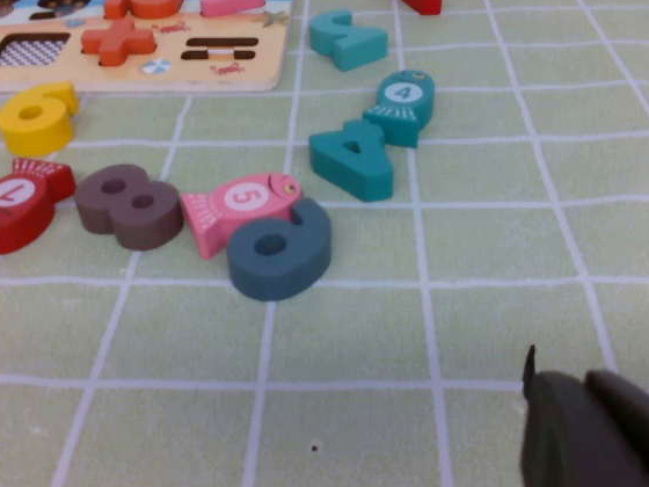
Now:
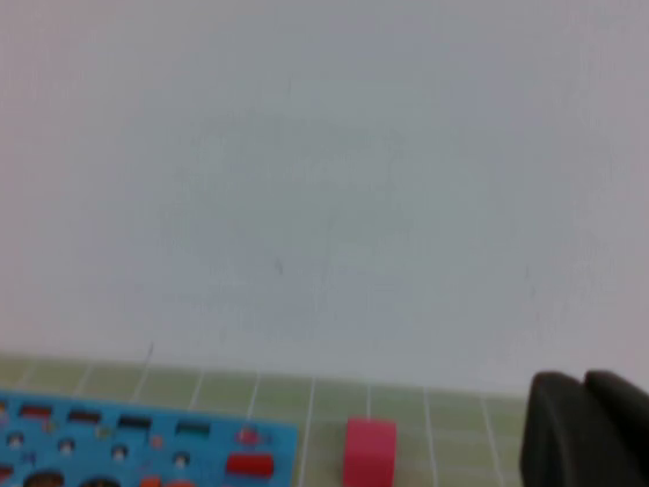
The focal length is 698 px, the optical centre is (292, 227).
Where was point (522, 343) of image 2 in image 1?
out of view
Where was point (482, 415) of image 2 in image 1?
out of view
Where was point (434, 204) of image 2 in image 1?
out of view
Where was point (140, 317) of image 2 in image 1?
out of view
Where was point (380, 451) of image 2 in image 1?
out of view
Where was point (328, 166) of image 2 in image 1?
out of view
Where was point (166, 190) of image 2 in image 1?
out of view
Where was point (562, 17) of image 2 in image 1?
out of view
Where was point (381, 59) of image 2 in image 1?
out of view
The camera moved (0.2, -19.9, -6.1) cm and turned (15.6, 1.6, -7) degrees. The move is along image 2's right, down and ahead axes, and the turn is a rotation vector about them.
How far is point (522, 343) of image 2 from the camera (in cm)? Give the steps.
In image 1: out of view, so can't triangulate
Depth by eye ≈ 56.8 cm
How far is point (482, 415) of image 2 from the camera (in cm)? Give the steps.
In image 1: out of view, so can't triangulate
Depth by eye ≈ 55.3 cm
